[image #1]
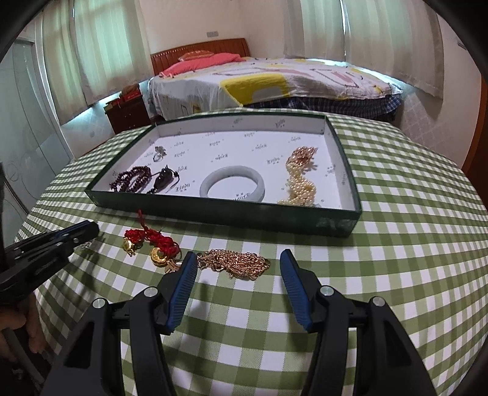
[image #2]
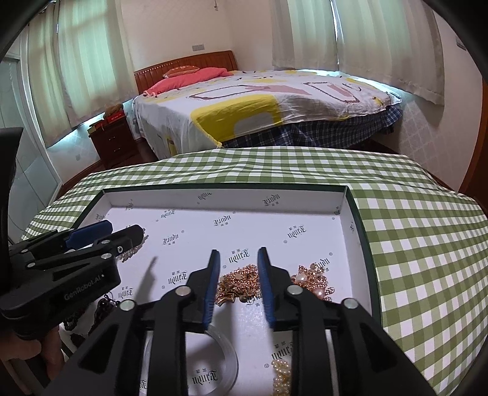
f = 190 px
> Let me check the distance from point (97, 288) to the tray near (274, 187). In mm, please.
about 168mm
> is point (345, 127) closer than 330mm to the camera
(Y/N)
N
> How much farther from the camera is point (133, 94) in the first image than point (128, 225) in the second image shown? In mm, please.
1327mm
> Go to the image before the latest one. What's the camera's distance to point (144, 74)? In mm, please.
about 1600mm
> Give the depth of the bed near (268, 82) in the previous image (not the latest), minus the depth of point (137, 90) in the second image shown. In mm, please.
-1164mm
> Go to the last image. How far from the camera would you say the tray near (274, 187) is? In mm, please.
about 179mm
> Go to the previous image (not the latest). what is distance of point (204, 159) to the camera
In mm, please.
about 259mm
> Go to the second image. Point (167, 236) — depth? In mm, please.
about 193mm
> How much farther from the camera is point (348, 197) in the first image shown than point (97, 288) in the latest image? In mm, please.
74mm
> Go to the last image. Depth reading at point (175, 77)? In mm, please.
about 1534mm
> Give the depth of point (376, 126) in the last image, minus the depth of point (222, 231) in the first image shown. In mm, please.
573mm
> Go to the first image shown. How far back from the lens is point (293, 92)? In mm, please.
about 495mm
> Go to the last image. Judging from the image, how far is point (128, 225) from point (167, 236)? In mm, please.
about 72mm
